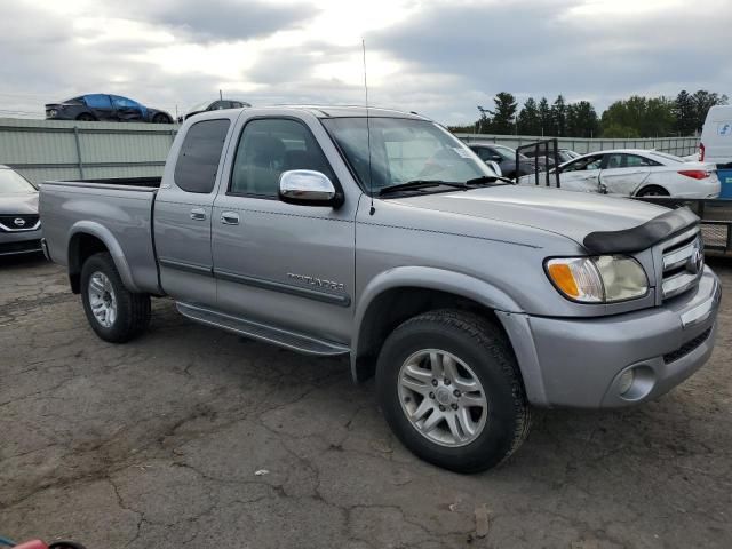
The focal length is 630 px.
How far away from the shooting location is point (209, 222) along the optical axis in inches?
165

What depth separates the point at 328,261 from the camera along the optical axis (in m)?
3.50

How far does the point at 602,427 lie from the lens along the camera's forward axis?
3629mm

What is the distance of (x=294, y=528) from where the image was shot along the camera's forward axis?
108 inches

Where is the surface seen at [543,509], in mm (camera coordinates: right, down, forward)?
(804, 1063, 2844)

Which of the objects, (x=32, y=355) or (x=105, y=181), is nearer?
(x=32, y=355)

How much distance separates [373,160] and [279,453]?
173 centimetres

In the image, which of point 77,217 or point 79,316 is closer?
point 77,217

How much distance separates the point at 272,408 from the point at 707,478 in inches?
96.4

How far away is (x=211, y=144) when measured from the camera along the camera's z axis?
4.45 m

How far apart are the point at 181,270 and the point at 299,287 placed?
4.08 ft

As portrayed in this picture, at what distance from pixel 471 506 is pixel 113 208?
3590 mm

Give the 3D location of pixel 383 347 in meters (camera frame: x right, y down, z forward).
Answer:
(0.09, 0.38, 3.27)

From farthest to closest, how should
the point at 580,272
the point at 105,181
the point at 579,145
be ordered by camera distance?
the point at 579,145 → the point at 105,181 → the point at 580,272

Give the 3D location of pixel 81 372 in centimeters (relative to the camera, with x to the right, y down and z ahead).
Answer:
(-214, 74, 473)

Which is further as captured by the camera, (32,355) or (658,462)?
(32,355)

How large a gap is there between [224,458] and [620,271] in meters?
2.21

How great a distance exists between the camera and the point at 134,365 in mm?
4867

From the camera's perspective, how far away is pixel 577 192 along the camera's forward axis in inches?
154

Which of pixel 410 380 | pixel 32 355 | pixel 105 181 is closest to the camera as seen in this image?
pixel 410 380

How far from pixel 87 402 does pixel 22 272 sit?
5.79m

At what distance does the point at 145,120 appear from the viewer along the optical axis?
2477 cm

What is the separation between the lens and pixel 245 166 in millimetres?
4164
